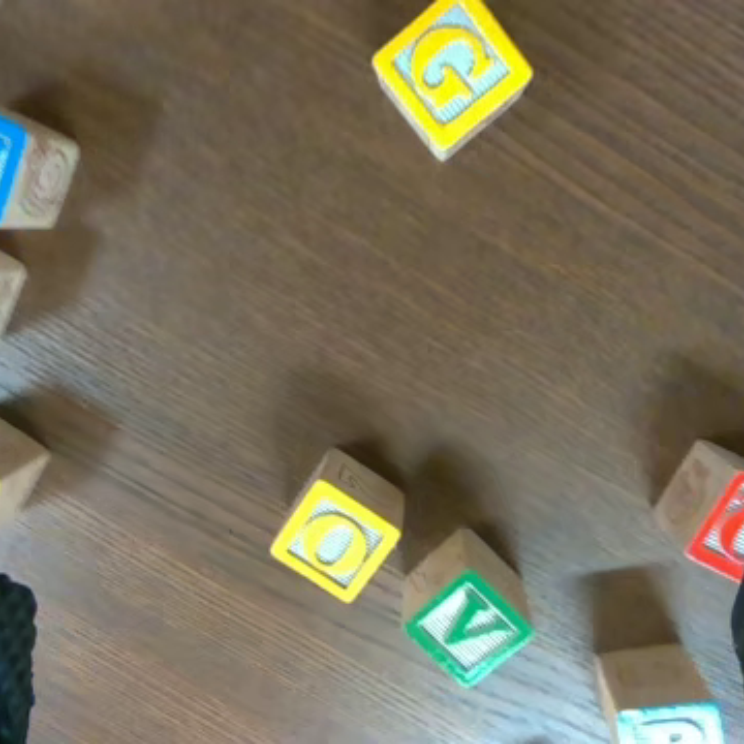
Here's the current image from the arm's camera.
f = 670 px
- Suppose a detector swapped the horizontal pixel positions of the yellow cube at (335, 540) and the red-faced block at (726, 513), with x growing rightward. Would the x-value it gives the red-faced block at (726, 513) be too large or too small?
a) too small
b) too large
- a)
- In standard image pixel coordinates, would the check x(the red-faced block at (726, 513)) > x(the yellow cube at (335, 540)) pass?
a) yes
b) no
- a)
